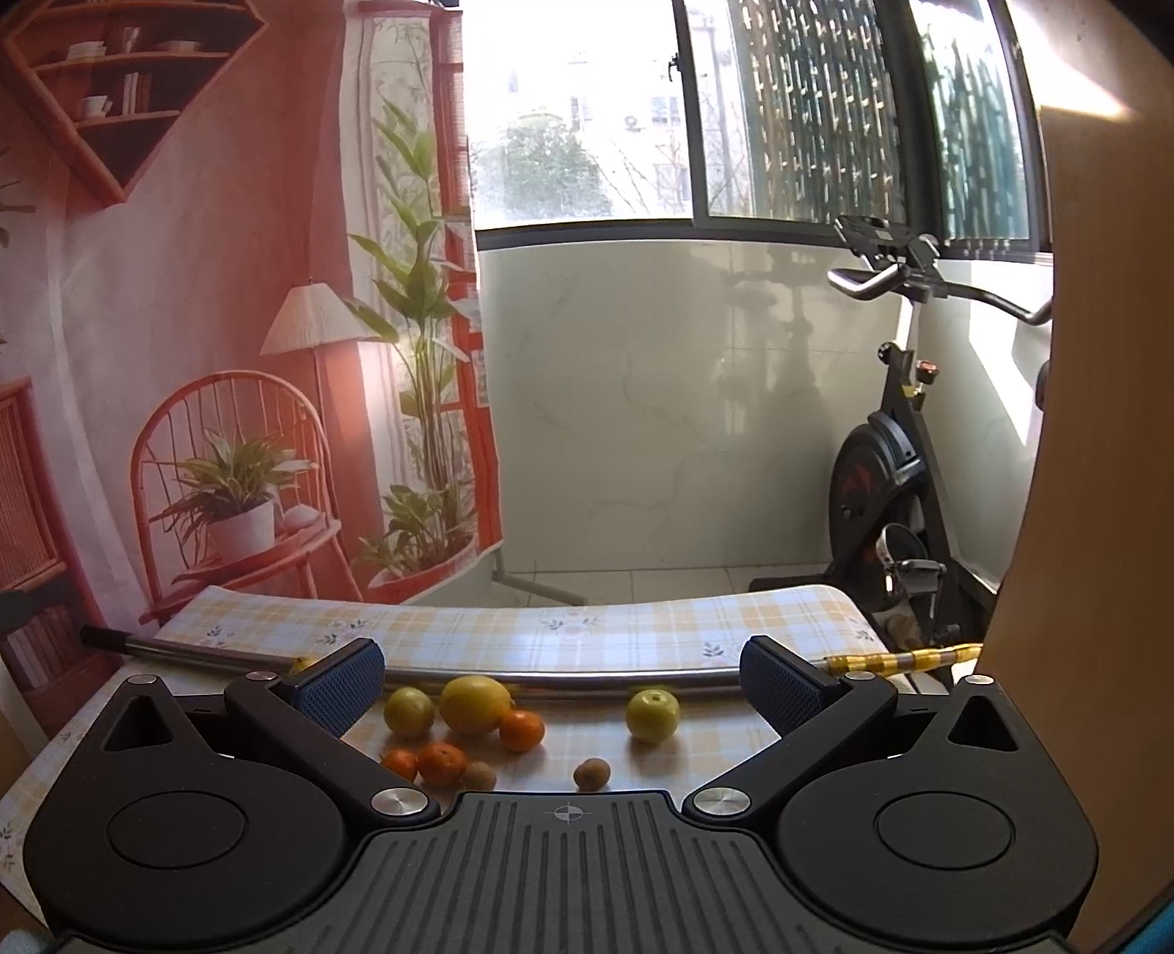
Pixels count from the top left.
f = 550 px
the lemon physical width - 6 cm
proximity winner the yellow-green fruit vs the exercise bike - the yellow-green fruit
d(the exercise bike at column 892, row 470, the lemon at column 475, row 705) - 103 cm
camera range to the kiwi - 39 cm
